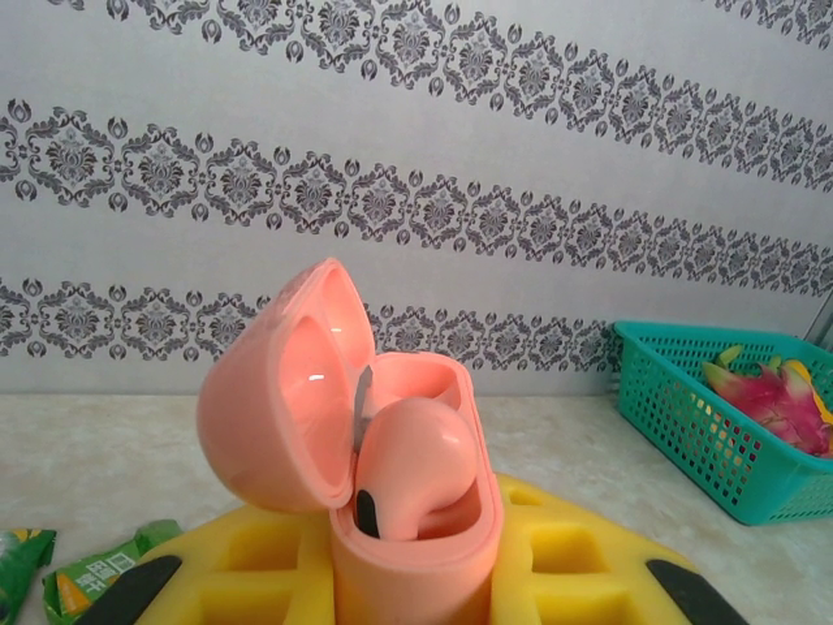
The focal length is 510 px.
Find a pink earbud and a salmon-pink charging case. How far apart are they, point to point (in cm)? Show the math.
Pink earbud: at (418, 456), depth ≈ 5.9 cm
Salmon-pink charging case: at (276, 416), depth ≈ 5.3 cm
Offset in the image plane ≈ 1.6 cm
Depth offset = 5.9 − 5.3 = 0.6 cm
Total distance = √(offset in the image plane² + depth offset²) = √(1.6² + 0.6²) = 1.7 cm
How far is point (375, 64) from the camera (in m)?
0.412
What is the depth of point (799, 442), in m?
0.505
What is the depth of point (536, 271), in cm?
55.1
